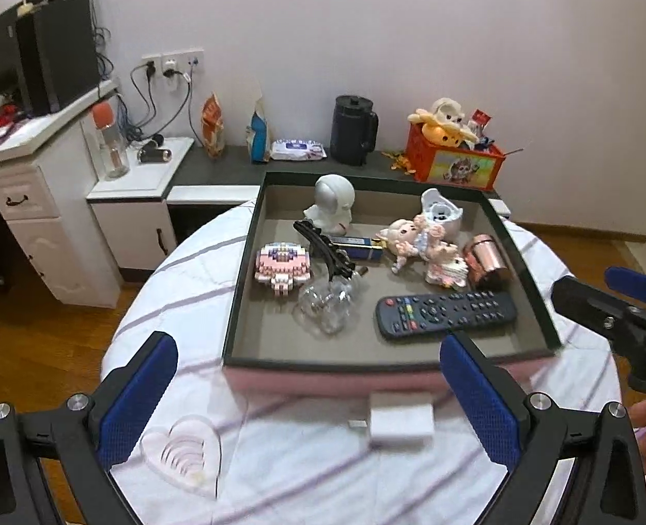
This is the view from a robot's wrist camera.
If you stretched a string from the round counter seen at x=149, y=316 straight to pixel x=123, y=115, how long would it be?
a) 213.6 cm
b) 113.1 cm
b) 113.1 cm
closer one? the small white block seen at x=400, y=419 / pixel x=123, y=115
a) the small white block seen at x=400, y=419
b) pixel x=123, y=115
a) the small white block seen at x=400, y=419
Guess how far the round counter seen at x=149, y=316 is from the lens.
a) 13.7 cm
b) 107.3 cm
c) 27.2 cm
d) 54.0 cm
c) 27.2 cm
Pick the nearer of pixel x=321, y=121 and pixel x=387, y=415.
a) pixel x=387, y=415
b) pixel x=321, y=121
a) pixel x=387, y=415
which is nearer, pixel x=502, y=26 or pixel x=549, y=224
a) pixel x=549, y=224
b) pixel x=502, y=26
b) pixel x=502, y=26
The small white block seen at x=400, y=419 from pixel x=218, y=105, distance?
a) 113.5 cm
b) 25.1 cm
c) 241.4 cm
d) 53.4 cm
a) 113.5 cm
